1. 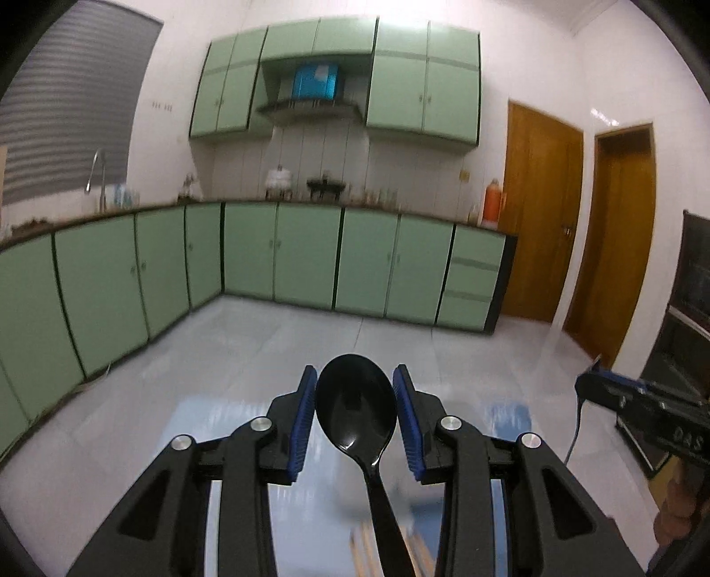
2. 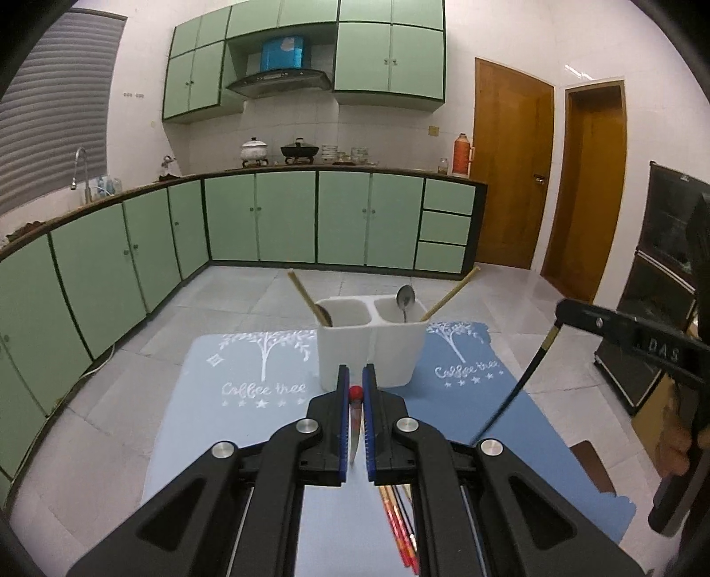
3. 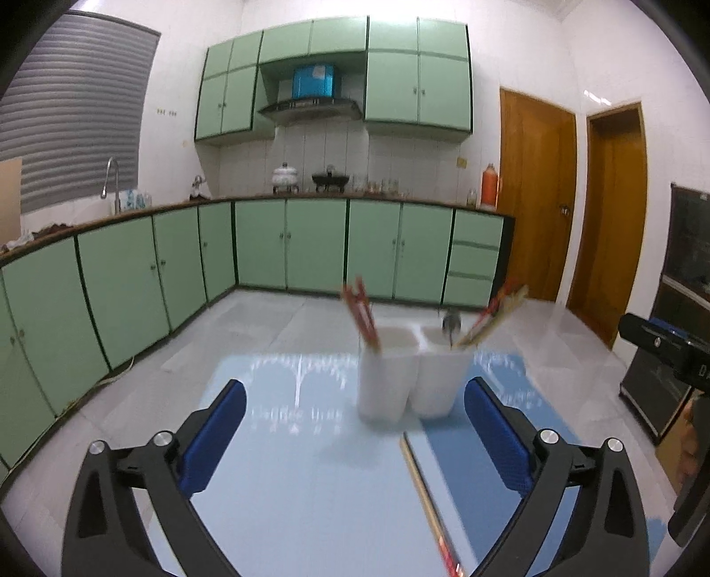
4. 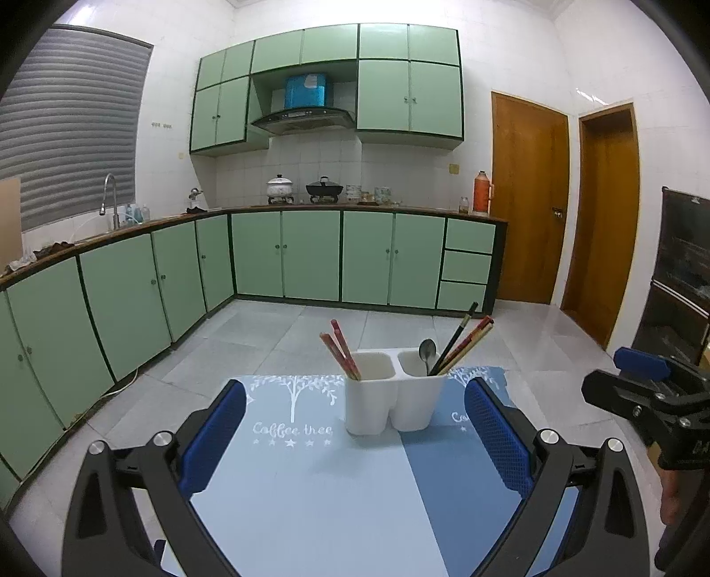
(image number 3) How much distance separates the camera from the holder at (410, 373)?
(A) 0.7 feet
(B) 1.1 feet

B

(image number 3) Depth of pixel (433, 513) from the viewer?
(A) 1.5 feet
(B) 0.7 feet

B

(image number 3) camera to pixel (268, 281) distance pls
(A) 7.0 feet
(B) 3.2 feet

A

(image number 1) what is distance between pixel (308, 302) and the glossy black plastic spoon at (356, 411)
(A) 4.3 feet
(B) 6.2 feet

B

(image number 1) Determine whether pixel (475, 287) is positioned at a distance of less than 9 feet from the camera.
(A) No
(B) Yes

B

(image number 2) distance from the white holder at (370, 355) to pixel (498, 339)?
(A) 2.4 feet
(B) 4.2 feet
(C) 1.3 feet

B

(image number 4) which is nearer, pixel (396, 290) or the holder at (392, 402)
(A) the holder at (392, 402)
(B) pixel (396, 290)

A

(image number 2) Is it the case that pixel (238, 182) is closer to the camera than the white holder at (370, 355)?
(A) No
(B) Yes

A

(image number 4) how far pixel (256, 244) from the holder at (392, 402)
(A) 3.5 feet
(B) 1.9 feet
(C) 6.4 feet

C

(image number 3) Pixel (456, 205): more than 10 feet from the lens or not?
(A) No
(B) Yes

A

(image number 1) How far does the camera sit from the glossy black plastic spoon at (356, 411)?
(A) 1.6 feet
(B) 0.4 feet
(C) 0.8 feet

B

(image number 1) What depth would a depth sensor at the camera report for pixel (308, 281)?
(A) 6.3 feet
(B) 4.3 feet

A

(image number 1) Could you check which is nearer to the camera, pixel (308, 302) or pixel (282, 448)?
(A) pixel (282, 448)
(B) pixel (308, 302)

A

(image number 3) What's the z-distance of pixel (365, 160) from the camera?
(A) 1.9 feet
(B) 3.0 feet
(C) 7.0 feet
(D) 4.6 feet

C

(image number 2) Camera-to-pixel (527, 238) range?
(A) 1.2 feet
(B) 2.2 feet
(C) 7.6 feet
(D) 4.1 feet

C

